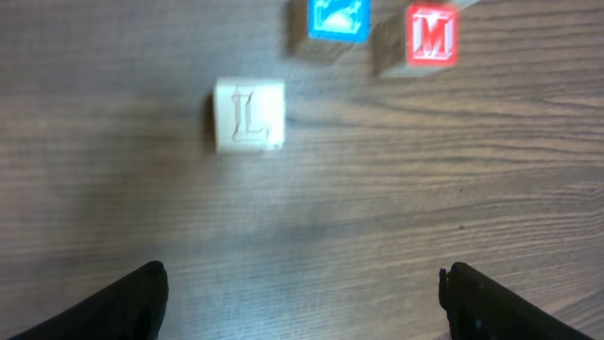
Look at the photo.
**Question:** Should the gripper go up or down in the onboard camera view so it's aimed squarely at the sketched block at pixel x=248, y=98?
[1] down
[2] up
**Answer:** 2

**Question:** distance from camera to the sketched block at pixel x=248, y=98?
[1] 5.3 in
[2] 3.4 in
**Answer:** 1

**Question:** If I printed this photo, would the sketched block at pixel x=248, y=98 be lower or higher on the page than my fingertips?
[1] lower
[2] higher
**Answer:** 2

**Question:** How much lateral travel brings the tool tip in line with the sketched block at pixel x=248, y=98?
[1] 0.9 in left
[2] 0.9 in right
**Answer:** 1

